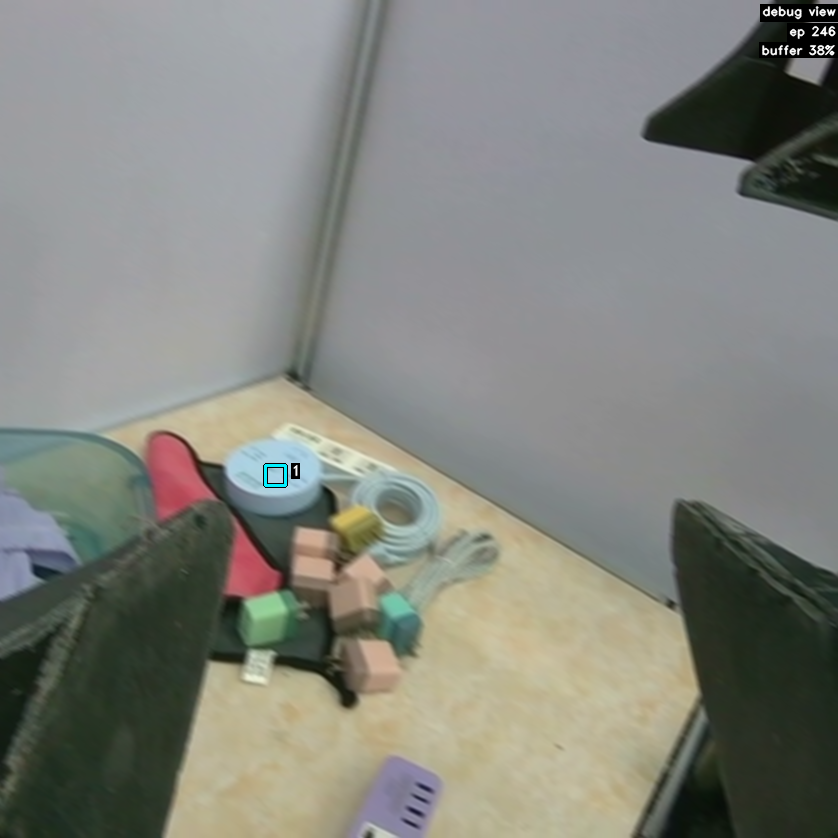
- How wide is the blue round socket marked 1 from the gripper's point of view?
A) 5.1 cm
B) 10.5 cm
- B) 10.5 cm
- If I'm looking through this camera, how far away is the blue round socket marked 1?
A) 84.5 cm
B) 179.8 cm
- A) 84.5 cm
